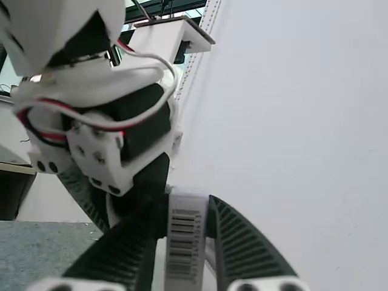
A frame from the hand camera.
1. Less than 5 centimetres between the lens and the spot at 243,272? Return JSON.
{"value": false}
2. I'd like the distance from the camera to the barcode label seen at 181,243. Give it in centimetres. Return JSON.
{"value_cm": 11.7}
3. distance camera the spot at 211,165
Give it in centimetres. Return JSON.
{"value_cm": 52.0}
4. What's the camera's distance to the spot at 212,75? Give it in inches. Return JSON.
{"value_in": 22.8}
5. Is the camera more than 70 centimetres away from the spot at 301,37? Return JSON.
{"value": false}
